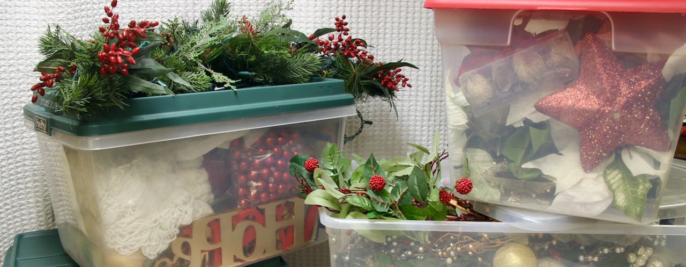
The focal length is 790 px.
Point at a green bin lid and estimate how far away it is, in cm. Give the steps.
Pixel: (193, 108)
Edges: (29, 119), (350, 94)
Apparent size = √((350 − 29)² + (119 − 94)²) = 322 px
Real size ≈ 55.3 cm
Depth = focal length × real size ÷ apparent size = 790 × 55.3 ÷ 322 = 135.7 cm
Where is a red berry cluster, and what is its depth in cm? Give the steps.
Pixel: (265, 166)
Edges: (238, 203), (294, 131)
Apparent size = √((294 − 238)² + (203 − 131)²) = 91 px
Real size ≈ 16.9 cm
Depth = focal length × real size ÷ apparent size = 790 × 16.9 ÷ 91 = 146.7 cm
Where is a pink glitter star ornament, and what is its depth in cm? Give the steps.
Pixel: (610, 104)
Edges: (575, 83), (669, 144)
Apparent size = √((669 − 575)² + (144 − 83)²) = 112 px
Real size ≈ 17.5 cm
Depth = focal length × real size ÷ apparent size = 790 × 17.5 ÷ 112 = 123.4 cm
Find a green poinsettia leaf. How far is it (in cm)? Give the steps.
Pixel: (627, 188)
Edges: (612, 161), (642, 218)
Apparent size = √((642 − 612)² + (218 − 161)²) = 64 px
Real size ≈ 10.3 cm
Depth = focal length × real size ÷ apparent size = 790 × 10.3 ÷ 64 = 127.1 cm
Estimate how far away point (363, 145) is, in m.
1.90
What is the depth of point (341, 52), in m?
1.65
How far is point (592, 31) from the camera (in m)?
1.23
